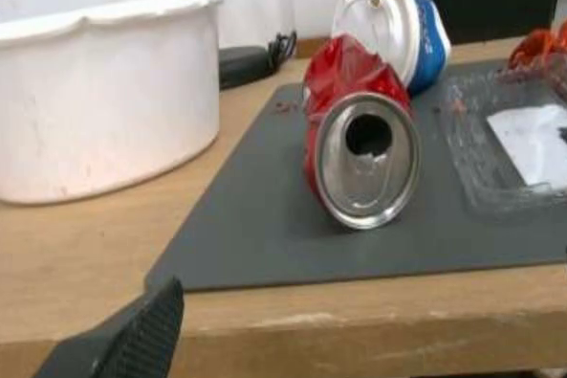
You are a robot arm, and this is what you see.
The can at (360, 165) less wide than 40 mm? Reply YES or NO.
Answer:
NO
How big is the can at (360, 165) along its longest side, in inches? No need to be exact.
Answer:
Around 4 in long.
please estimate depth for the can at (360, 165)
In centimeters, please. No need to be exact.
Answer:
Maybe 24 cm.
